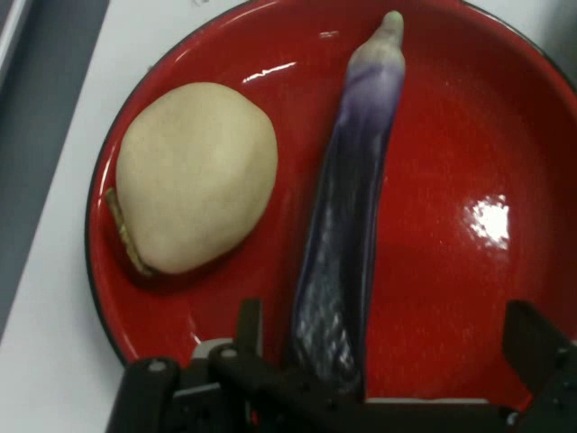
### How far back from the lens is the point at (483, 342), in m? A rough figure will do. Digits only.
0.26

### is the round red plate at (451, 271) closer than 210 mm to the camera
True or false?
false

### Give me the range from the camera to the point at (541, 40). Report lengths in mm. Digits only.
302

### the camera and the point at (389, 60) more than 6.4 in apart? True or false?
true

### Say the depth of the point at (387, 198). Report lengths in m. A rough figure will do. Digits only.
0.29

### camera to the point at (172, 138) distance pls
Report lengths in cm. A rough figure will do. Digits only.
24

